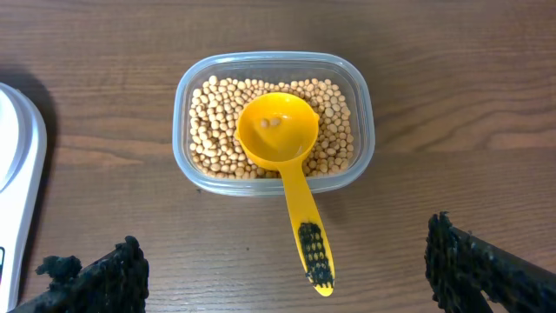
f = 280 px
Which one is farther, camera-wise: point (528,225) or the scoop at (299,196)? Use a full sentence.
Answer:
When point (528,225) and the scoop at (299,196) are compared by camera distance, the farther is point (528,225).
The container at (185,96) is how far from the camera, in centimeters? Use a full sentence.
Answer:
Looking through the camera, the container at (185,96) is about 23.4 centimeters away.
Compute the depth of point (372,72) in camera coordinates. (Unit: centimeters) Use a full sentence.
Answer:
From the lens, point (372,72) is about 33.0 centimeters away.
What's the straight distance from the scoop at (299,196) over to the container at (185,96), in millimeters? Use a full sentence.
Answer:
Measured point to point, the scoop at (299,196) and the container at (185,96) are 125 millimeters apart.
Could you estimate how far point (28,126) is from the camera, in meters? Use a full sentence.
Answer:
Point (28,126) appears at a camera distance of 0.268 meters.
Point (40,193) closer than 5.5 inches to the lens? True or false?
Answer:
False.
